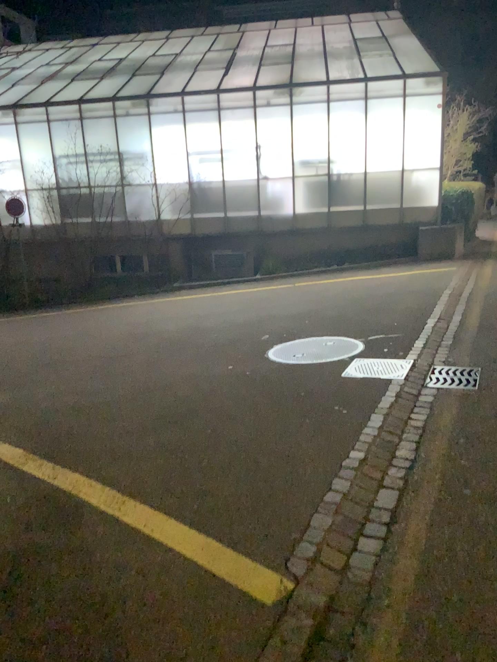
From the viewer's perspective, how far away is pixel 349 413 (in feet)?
12.4

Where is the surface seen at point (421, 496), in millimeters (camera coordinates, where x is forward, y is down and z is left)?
(2764, 866, -874)

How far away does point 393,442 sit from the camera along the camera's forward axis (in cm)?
335

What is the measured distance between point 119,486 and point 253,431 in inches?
37.8

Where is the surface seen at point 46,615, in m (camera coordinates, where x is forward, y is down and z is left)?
(2.08, 1.10, 0.76)

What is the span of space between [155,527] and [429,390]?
245 centimetres

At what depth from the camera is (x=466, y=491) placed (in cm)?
277

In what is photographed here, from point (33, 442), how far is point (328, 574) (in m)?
2.46

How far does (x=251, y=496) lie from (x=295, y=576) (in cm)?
64

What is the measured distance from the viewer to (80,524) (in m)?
2.69

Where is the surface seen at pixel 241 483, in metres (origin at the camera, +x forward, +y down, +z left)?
(2.96, 0.86, 0.04)

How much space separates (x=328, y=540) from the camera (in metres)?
2.44

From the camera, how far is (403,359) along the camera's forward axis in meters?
4.89

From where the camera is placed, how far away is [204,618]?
2.01 metres

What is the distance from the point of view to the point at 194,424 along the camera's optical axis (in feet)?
12.8

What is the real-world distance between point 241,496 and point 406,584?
94cm

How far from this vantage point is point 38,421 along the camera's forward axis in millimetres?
4312
